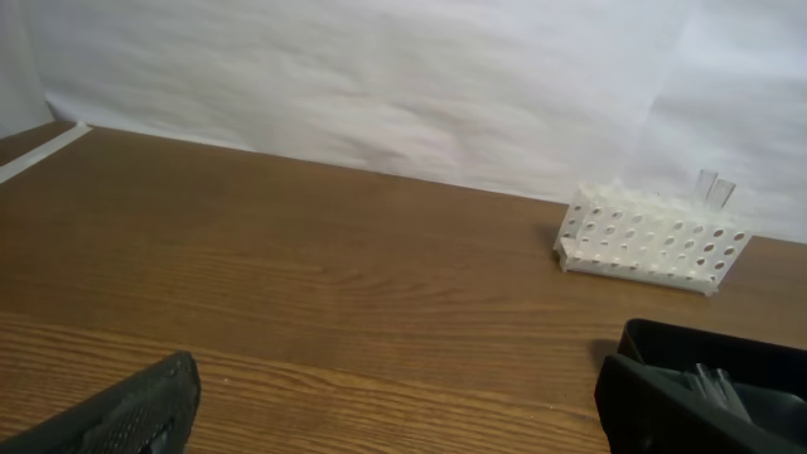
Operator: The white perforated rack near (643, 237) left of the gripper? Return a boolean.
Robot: False
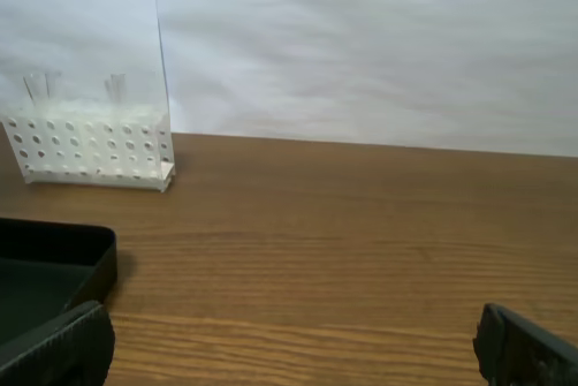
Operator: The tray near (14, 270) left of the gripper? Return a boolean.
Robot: True
